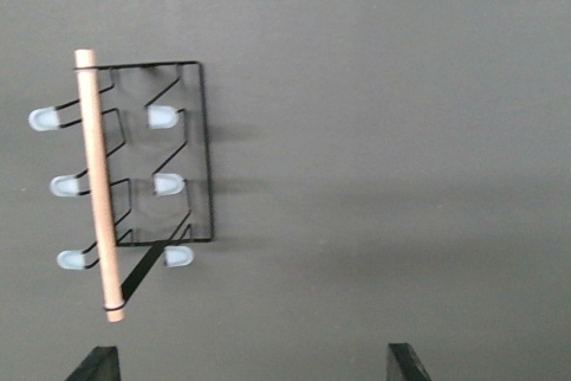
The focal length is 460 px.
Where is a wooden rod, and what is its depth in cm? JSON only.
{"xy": [84, 57], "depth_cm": 37.4}
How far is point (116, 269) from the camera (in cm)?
42.9
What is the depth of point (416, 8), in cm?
52.5
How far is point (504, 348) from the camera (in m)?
0.640
